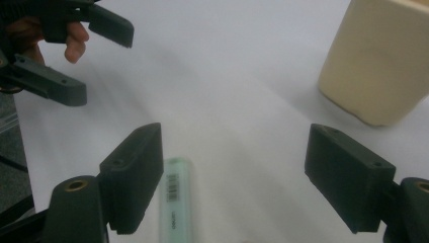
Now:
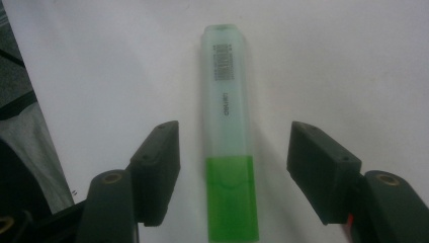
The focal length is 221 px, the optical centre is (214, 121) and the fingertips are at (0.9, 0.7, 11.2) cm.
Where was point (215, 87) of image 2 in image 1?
[166, 207]
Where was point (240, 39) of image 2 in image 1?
[186, 168]
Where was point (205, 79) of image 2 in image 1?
[161, 200]
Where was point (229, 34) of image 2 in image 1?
[177, 167]
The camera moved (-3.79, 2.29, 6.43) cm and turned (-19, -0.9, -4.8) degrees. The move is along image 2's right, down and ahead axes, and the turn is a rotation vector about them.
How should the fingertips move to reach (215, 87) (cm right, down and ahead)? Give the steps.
In image 1: (166, 207)
Lens distortion: small
With the camera's turn undone = (166, 207) rotated by (19, 0.9, 4.8) degrees = (169, 126)
Shift in x = 169 - 215 = -46 px
Pixels from centre = 169 - 214 = -45 px
Depth = (focal length · move right - pixels from centre · move ahead) / shift = (221 · (-3.79) - (-45) · 6.43) / (-46) = (-837.59 - (-289.35)) / (-46) = -548.24 / (-46) = 11.9 cm
Right of the camera = (x - centre x) · depth / focal length = (215 - 214) · 11.9 / 221 = 0.1 cm
Down from the camera = (y - centre y) · depth / focal length = (87 - 121) · 11.9 / 221 = -1.8 cm
Offset = (right, down, depth) - fingertips = (0.1, -1.8, 11.9) - (0.9, 0.7, 11.2) = (-0.8, -2.5, 0.7) cm
Is that point where the fingertips would close? no
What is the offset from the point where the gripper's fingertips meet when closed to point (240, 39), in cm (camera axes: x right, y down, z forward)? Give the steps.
In image 1: (186, 168)
Lens distortion: small
With the camera's turn undone = (186, 168) rotated by (19, 0.9, 4.8) degrees = (189, 92)
Shift in y = 92 - 39 = 53 px
Pixels from centre = 92 - 121 = -29 px
Depth = (focal length · move down - pixels from centre · move ahead) / shift = (221 · 2.29 - (-29) · 6.43) / 53 = (506.09 - (-186.47)) / 53 = 692.56 / 53 = 13.1 cm
Right of the camera = (x - centre x) · depth / focal length = (240 - 214) · 13.1 / 221 = 1.5 cm
Down from the camera = (y - centre y) · depth / focal length = (39 - 121) · 13.1 / 221 = -4.9 cm
Offset = (right, down, depth) - fingertips = (1.5, -4.9, 13.1) - (0.9, 0.7, 11.2) = (0.6, -5.6, 1.9) cm
Is that point where the fingertips would close? no
